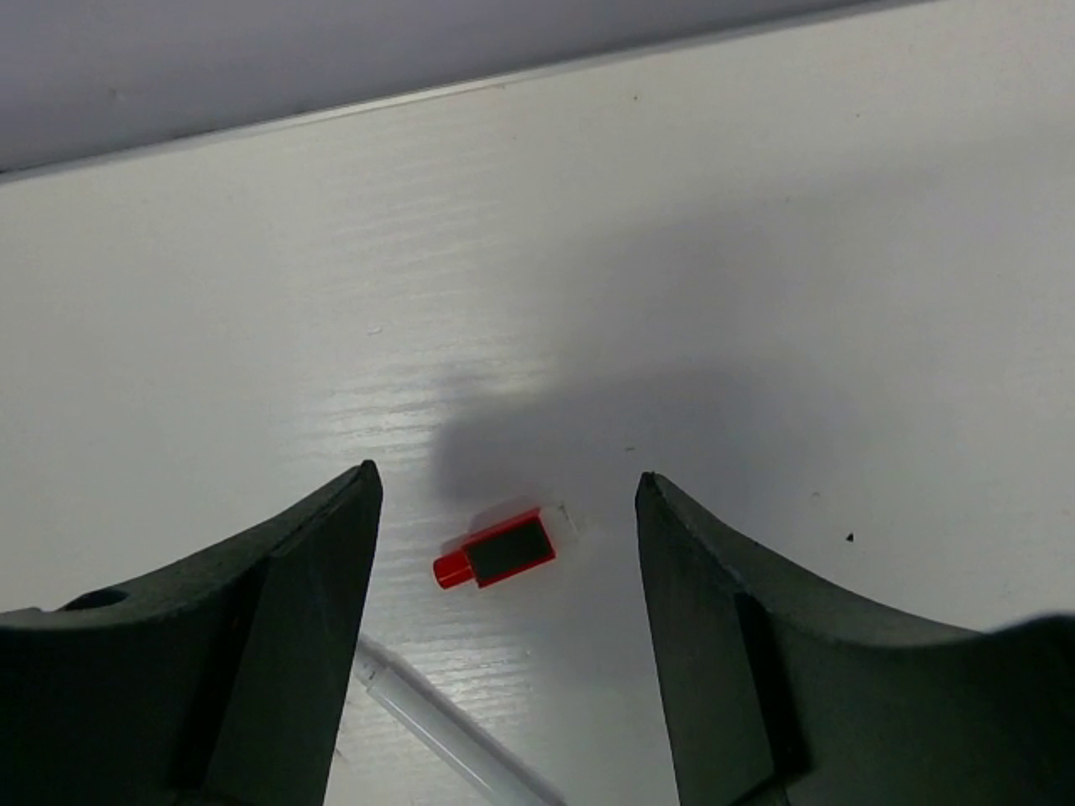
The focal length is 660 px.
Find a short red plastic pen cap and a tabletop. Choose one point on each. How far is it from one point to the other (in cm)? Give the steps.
Short red plastic pen cap: pixel (498, 551), depth ~ 17.9 cm
Tabletop: pixel (840, 252), depth ~ 18.1 cm
Difference across the image ~ 12.5 cm
Depth difference = 18.1 - 17.9 = 0.2 cm
Total distance = sqrt(difference across the image**2 + depth difference**2) = sqrt(12.5**2 + 0.2**2) = 12.5 cm
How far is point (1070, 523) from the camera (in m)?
0.182
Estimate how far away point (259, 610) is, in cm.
8.5
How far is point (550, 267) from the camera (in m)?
0.184
